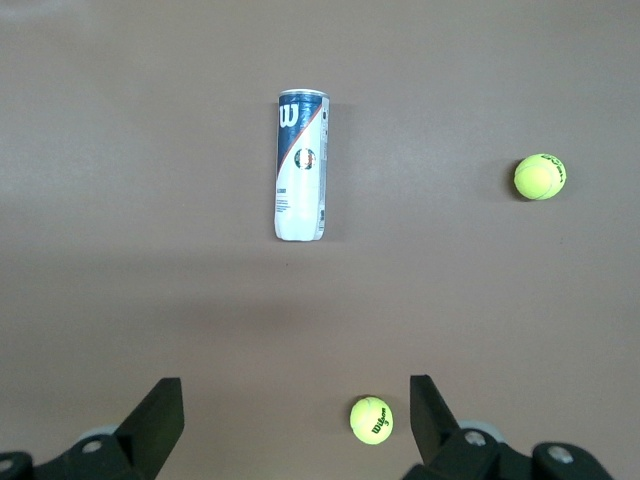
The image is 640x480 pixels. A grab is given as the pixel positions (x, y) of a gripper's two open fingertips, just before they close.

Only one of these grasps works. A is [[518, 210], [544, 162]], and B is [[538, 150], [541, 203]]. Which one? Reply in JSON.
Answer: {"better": "B", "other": "finger_hits_object"}

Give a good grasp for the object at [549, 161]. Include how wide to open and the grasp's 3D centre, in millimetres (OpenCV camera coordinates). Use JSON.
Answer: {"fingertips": [[534, 148], [537, 206]], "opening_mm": 86, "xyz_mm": [315, -94, 566]}

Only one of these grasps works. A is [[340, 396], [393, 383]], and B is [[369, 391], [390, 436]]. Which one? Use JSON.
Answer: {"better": "B", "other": "misses"}

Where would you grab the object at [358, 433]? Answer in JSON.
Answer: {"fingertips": [[344, 420], [398, 413]]}

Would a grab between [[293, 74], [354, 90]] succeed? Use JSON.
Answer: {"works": false, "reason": "misses"}

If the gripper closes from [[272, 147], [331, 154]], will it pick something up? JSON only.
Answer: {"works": true}

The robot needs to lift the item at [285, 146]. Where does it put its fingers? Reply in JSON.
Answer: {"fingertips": [[271, 167], [332, 170]]}

